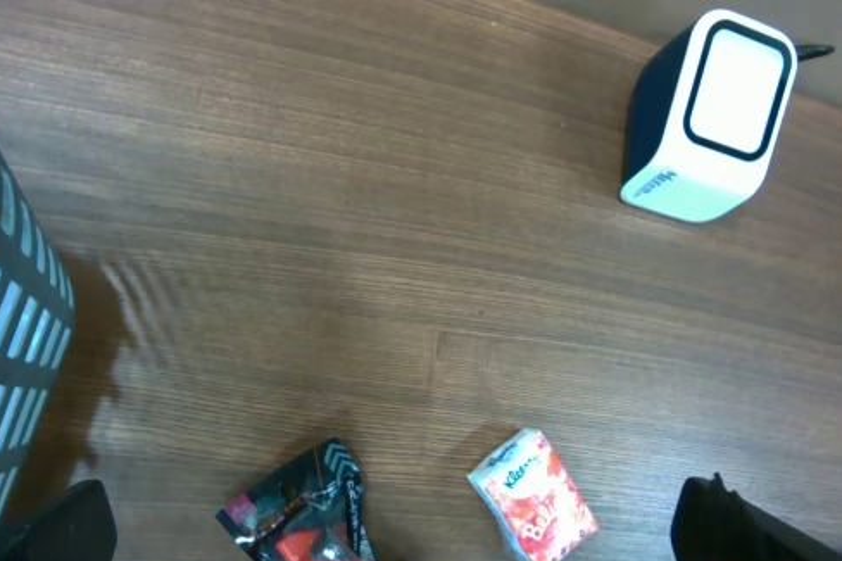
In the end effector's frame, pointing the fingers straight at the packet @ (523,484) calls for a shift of 77 mm to the right and 169 mm down.
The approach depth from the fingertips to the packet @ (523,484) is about 186 mm.
